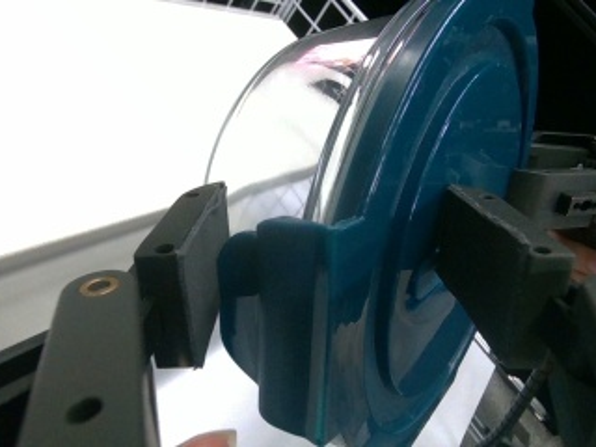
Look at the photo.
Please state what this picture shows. The picture shows a close view of dark gripper jaws around a shiny, rounded container with a teal lid, tilted on its side.
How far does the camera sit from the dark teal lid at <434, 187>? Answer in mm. 106 millimetres
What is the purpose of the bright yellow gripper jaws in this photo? The gripper jaws are dark grey or black, not bright yellow.
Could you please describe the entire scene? Dark gripper jaws reach in from both sides around the teal lid of a reflective, rounded container that is tilted on its side. Bright white surfaces lie behind and beneath it, and a white wire grid is visible at the top. A fingertip appears at the bottom edge, and the right side of the background is dark.
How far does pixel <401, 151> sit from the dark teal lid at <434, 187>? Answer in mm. 23 millimetres
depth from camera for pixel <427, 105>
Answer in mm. 92 millimetres
